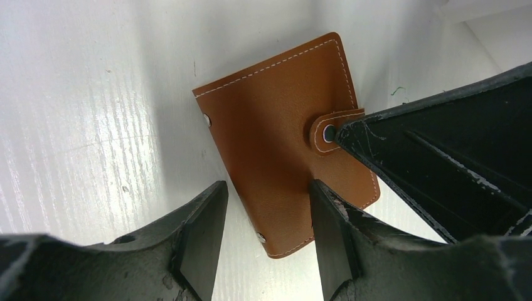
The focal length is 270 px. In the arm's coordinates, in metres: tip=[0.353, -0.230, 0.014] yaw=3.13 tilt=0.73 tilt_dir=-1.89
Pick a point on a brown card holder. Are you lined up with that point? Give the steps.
Brown card holder: pixel (270, 106)
Where the gripper would land if it went straight down: (266, 185)
Error right in the picture ≈ 0.001 m
Error up in the picture ≈ 0.043 m
Picture right, in the arm's axes = (cos(yaw), sin(yaw)) = (cos(3.13), sin(3.13)) = (-1.000, 0.012)
Picture up, in the arm's axes = (-sin(yaw), cos(yaw)) = (-0.012, -1.000)
Move = error right × picture right + error up × picture up = 0.001 × (-1.000, 0.012) + 0.043 × (-0.012, -1.000) = (-0.002, -0.043) m
New position = tip + move = (0.353, -0.230) + (-0.002, -0.043) = (0.351, -0.273) m
Length of the move = √((-0.002)² + (-0.043)²) = 0.043 m
Lined up (within 0.02 m)? 0.043 ≥ 0.02, so no
